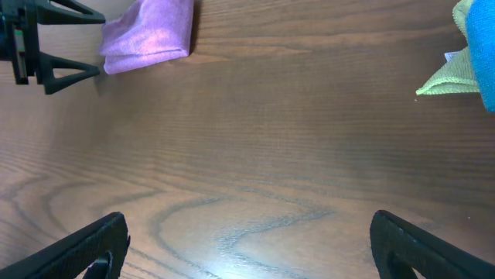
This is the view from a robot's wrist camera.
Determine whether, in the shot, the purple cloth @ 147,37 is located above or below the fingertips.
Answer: above
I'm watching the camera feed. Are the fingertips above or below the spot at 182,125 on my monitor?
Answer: below
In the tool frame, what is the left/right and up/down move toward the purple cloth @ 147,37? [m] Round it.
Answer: left: 0.14 m, up: 0.05 m
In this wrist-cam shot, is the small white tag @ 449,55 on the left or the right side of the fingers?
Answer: right
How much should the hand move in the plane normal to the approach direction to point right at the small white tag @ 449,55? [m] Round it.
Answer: right: 0.19 m, up: 0.04 m
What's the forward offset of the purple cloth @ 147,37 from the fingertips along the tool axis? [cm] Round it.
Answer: 31 cm
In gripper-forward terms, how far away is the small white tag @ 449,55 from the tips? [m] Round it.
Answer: 0.18 m
